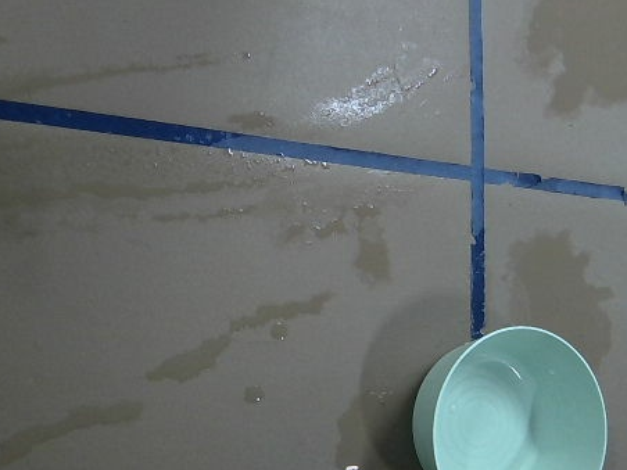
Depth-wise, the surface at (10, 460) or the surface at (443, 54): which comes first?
surface at (10, 460)
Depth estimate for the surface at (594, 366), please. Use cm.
43.6
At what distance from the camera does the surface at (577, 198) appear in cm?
45.0
